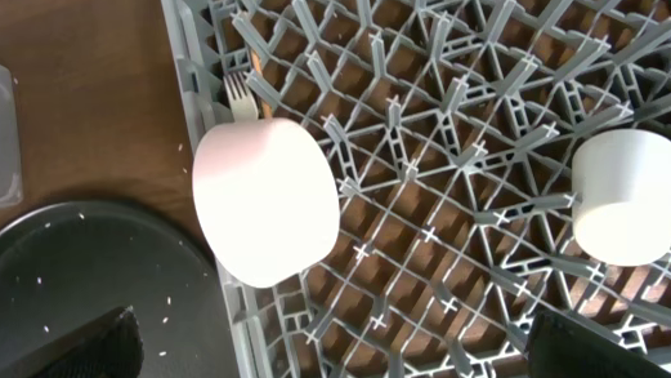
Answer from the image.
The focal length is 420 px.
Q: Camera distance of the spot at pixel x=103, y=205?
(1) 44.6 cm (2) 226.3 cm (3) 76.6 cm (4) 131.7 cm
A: 1
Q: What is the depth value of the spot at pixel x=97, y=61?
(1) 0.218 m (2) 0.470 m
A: 2
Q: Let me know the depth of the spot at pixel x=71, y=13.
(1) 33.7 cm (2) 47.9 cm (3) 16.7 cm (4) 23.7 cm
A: 2
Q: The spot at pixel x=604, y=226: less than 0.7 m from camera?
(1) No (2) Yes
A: 2
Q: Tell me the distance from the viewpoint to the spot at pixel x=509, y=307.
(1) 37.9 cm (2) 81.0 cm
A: 1
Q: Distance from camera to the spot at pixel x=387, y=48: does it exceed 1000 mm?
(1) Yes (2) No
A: 2
